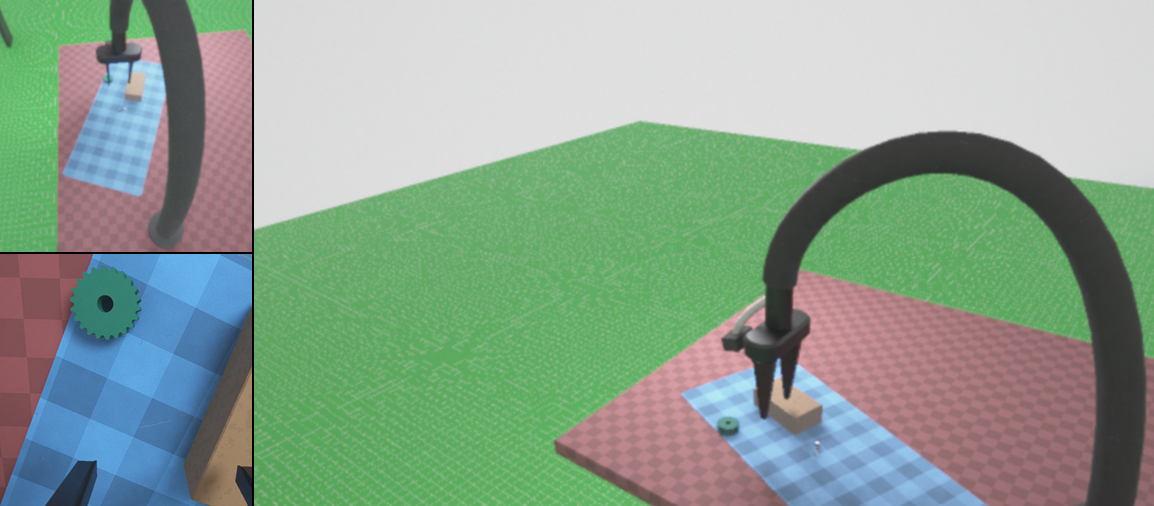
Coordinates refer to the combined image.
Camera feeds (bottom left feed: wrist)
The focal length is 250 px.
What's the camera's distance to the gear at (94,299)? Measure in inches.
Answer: Roughly 5.2 inches from the viewpoint.
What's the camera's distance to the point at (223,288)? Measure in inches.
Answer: Roughly 5.4 inches from the viewpoint.
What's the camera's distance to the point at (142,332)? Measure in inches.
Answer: Roughly 5.8 inches from the viewpoint.
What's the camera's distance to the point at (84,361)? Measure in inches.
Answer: Roughly 6.1 inches from the viewpoint.
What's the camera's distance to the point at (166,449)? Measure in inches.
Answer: Roughly 6.4 inches from the viewpoint.
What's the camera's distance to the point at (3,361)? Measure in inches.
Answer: Roughly 6.3 inches from the viewpoint.
